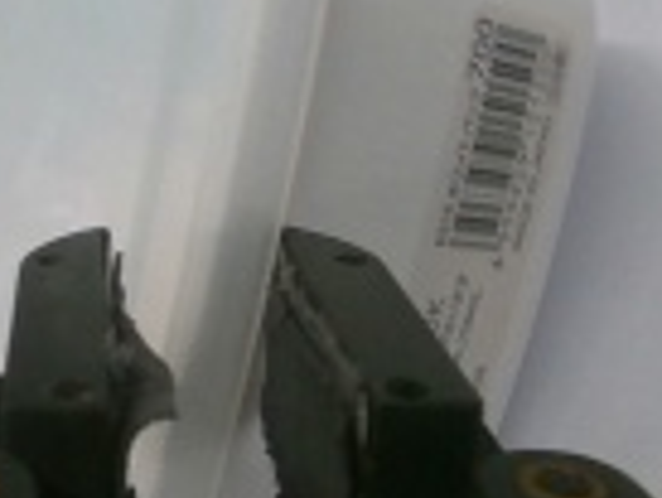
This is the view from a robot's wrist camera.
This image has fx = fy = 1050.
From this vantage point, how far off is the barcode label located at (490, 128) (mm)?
146 mm
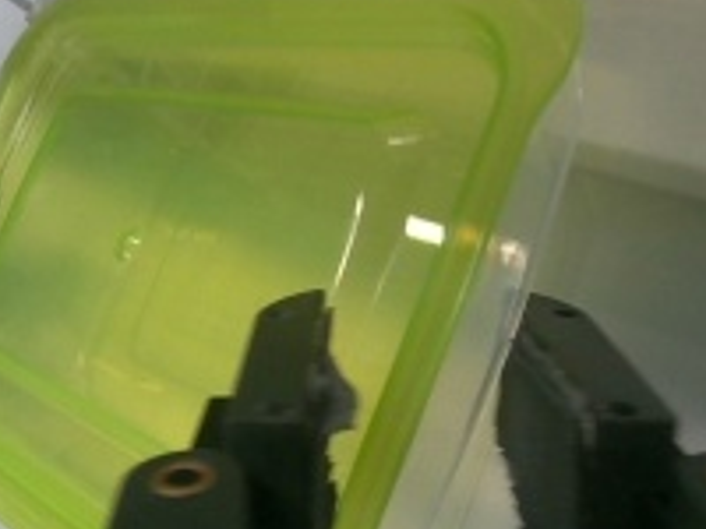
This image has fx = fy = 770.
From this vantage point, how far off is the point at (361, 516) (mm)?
83 mm
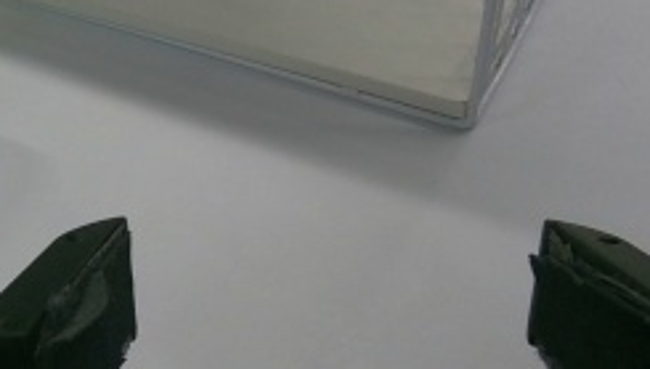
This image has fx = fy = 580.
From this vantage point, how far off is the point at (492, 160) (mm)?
255 mm
